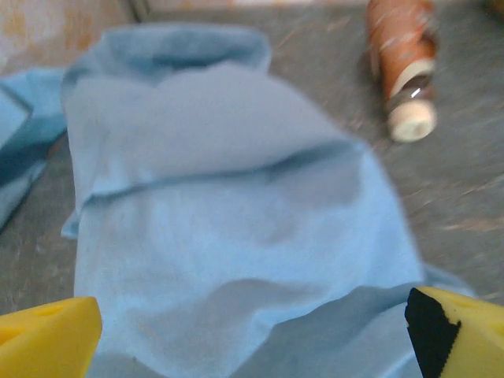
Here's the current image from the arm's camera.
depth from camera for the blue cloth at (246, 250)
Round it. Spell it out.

fifteen centimetres

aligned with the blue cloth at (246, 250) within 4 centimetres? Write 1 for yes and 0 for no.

1

